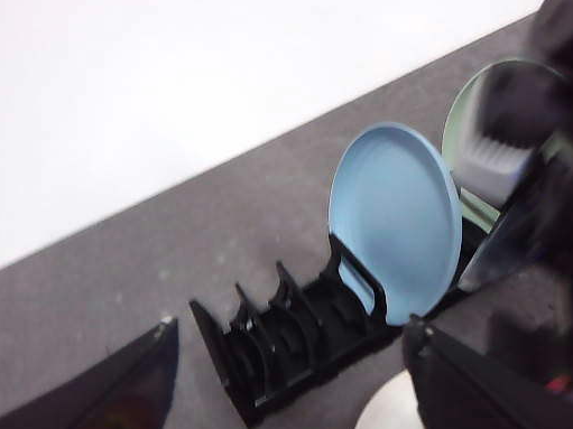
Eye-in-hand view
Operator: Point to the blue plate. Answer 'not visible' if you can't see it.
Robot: 396,218
